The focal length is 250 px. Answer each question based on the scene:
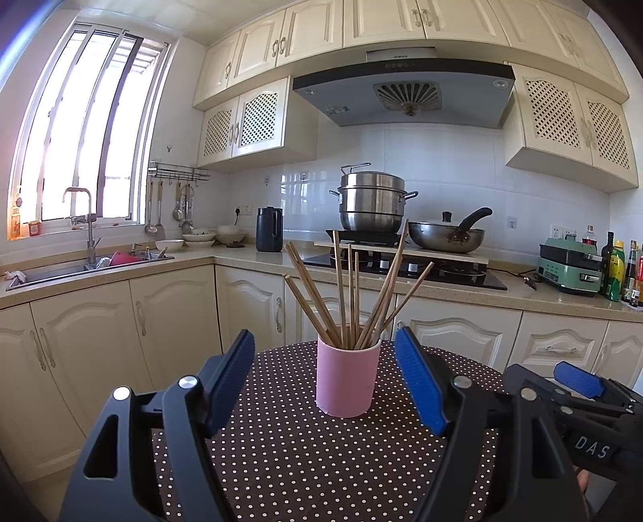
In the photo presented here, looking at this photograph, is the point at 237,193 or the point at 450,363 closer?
the point at 450,363

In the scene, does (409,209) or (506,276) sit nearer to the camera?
(506,276)

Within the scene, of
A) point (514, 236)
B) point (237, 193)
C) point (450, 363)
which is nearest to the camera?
point (450, 363)

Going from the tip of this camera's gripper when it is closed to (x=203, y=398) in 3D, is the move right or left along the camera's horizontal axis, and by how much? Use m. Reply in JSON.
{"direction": "left", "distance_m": 0.040}

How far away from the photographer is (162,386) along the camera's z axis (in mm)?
827

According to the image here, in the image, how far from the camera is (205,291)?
104.2 cm

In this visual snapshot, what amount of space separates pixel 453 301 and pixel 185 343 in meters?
1.070

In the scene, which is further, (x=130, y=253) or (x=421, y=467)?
(x=130, y=253)

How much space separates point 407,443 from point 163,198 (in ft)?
5.430

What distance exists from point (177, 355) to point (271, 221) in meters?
0.801

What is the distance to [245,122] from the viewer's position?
121.6 cm

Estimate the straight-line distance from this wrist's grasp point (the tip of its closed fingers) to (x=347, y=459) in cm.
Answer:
20.4

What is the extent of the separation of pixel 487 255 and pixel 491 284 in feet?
1.581

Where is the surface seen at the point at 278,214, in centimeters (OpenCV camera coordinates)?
(-23.2, -27.7, 123.3)

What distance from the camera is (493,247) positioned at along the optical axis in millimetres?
1033

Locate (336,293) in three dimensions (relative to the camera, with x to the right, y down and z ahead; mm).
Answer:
(41, 81, 820)

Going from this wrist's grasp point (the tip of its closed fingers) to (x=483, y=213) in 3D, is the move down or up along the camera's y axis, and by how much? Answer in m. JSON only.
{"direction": "up", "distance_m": 0.185}

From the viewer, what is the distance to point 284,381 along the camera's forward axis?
0.371 metres

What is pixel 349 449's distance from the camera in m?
0.235

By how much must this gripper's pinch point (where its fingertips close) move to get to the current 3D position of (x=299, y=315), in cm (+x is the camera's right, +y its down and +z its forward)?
(-9.0, 13.6, 77.3)

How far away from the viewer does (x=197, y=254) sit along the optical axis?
43.64 inches

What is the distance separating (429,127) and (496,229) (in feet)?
2.089

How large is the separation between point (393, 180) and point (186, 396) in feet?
3.259

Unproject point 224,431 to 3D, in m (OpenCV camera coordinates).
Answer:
(-0.125, 0.205, 0.245)

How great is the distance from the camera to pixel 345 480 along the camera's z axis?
18.9 cm

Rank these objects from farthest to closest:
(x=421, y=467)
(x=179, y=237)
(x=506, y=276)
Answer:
(x=179, y=237)
(x=506, y=276)
(x=421, y=467)

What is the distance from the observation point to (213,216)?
165.0 centimetres
